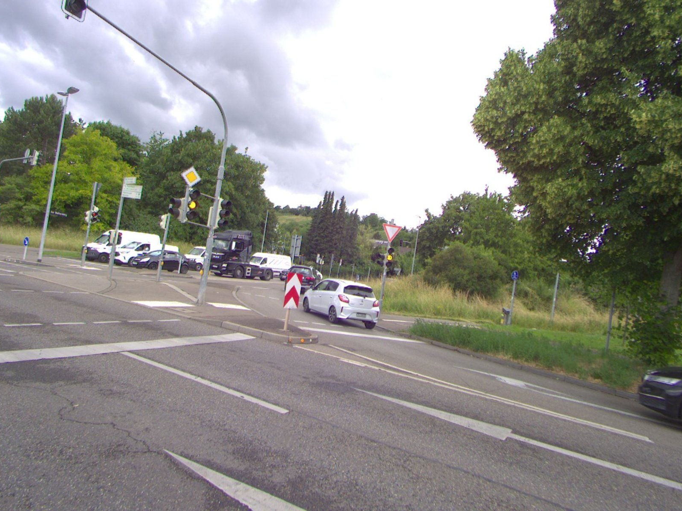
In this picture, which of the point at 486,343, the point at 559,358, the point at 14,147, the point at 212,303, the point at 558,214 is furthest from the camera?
the point at 14,147

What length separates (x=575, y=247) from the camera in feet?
39.9

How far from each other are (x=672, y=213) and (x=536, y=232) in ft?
11.0

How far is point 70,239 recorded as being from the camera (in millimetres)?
40232

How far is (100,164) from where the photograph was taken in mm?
45202

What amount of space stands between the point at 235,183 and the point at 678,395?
188ft

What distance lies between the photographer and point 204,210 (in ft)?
178

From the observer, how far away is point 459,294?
24.2 meters

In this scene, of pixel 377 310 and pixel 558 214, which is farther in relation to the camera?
pixel 377 310

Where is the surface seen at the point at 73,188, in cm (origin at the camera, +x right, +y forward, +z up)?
(-2933, 4474, 704)

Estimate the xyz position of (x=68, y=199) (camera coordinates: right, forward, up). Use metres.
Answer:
(-29.10, 43.57, 5.81)

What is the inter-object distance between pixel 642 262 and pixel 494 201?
2621cm

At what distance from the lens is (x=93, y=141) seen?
46.7m

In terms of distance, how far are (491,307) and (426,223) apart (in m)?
22.0

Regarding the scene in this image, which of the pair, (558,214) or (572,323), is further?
(572,323)

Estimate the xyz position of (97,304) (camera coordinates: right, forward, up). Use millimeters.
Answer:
(-5817, 9733, -1121)

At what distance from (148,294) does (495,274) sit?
2138cm

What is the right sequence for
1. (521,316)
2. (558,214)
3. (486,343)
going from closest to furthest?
(558,214) < (486,343) < (521,316)

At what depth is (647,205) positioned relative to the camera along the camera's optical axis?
10091 millimetres

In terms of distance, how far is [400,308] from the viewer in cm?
2228

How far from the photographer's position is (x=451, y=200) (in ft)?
157

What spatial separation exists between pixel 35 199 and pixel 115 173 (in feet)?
27.2

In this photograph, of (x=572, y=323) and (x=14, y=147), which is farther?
(x=14, y=147)
